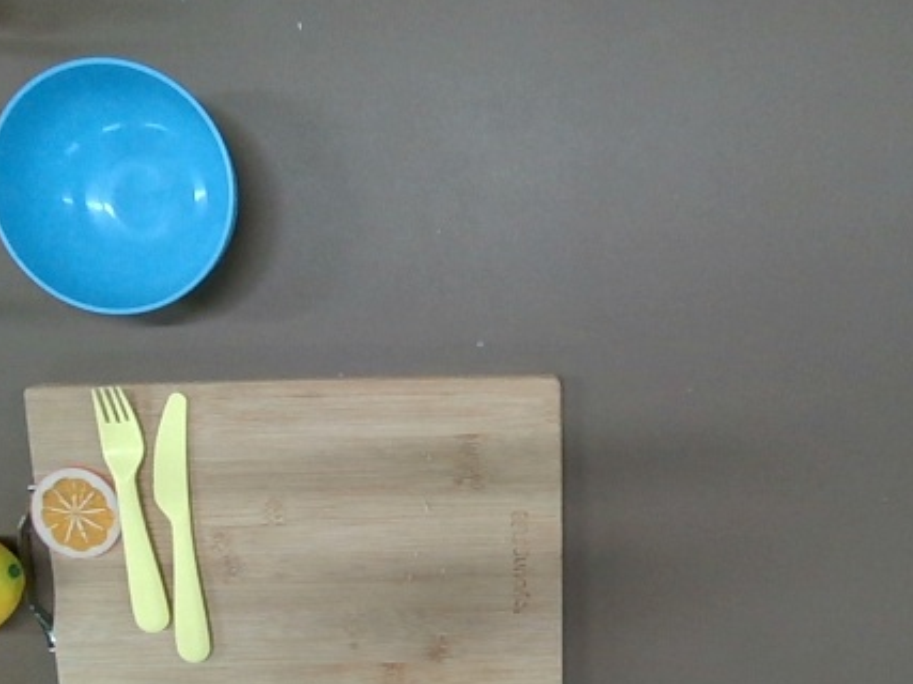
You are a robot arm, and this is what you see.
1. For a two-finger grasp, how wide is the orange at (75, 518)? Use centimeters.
5.6
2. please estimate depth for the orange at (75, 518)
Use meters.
0.515
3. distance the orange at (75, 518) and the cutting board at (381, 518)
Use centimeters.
19.1
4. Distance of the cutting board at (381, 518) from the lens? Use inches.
20.5
